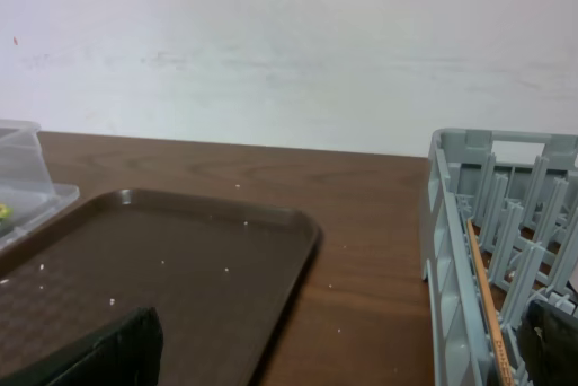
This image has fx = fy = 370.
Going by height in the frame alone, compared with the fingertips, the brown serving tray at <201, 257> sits higher.
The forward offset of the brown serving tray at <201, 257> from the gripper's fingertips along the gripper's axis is 24.8 cm.
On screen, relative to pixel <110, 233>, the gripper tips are lower.
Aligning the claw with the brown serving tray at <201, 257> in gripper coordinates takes 14.0 cm to the left and 13.9 cm down.
